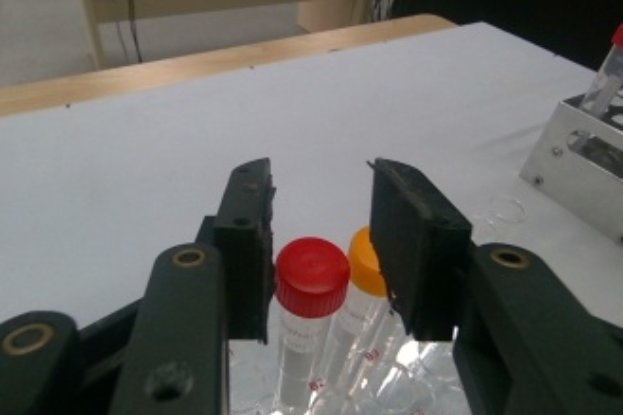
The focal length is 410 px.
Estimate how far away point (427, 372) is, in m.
0.213
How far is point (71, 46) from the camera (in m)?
2.121
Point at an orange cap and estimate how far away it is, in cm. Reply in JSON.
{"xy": [364, 268], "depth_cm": 10.6}
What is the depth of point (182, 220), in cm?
29.5
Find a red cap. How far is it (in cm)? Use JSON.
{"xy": [311, 262], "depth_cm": 9.9}
